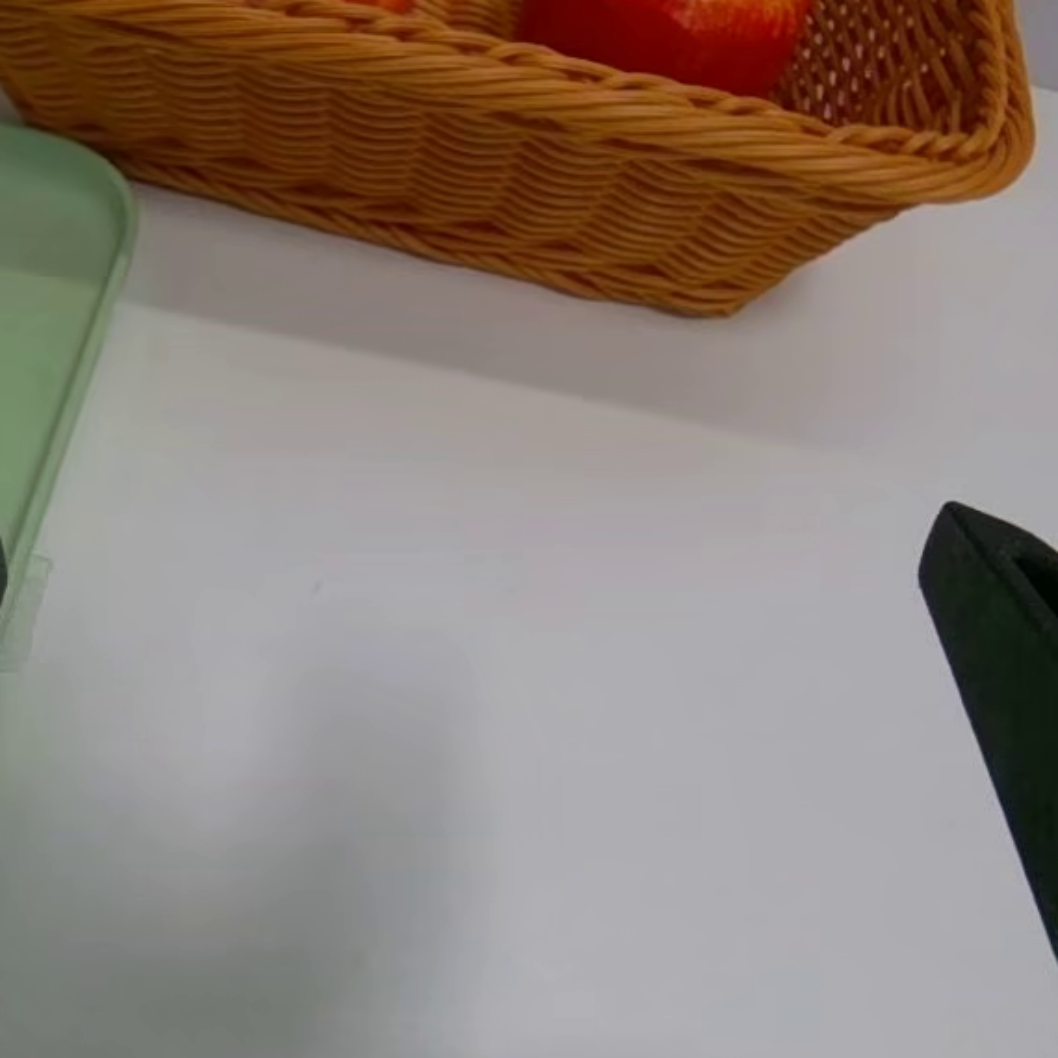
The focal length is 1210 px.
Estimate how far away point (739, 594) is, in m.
0.311
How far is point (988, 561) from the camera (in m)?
0.108
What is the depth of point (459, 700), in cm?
28.3
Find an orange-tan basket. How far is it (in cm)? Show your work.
Position in the image: (407, 130)
Edge pixels: (25, 116), (1031, 116)
Span in the image = 1031 − 25 = 1006 px
Actual span ≈ 25.8 cm
Distance from the camera = focal length × actual span / span in the image = 1210 × 25.8 / 1006 = 31.0 cm
